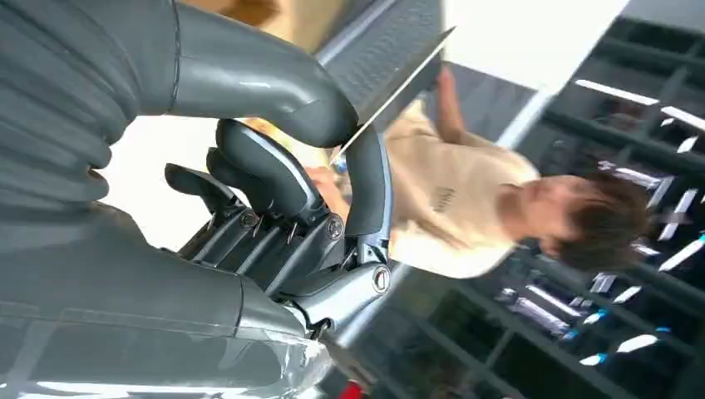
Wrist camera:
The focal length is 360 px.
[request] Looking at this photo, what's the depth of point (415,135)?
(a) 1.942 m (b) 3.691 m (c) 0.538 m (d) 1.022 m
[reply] (d) 1.022 m
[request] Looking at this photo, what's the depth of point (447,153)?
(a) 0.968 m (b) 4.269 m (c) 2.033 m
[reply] (a) 0.968 m
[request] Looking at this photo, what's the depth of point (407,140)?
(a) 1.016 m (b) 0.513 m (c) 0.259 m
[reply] (a) 1.016 m
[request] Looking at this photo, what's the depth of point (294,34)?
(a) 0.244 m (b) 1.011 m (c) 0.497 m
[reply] (c) 0.497 m
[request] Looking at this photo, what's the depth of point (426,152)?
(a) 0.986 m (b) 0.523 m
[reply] (a) 0.986 m
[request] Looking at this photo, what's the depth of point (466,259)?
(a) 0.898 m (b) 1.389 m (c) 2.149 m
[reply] (a) 0.898 m
